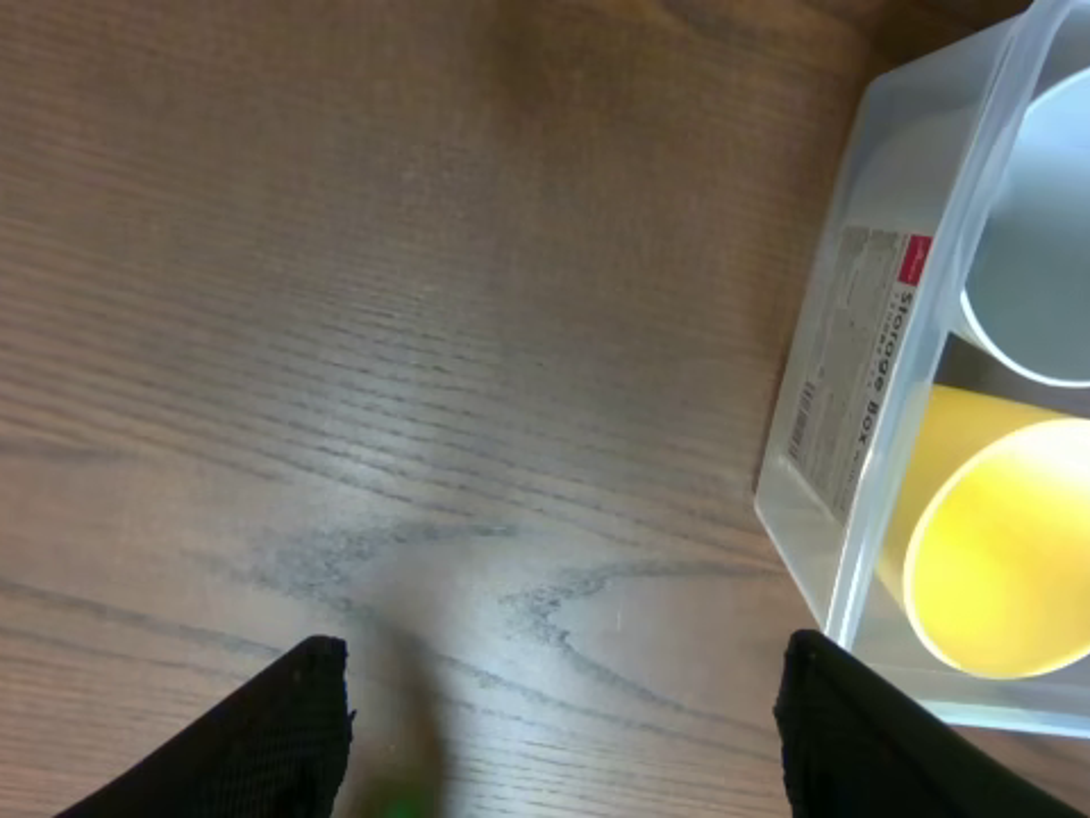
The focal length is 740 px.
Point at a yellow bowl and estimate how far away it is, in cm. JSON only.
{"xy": [1029, 532], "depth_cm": 22.5}
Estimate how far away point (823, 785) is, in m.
0.082
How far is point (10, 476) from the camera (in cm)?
26.4
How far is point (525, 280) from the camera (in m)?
0.256
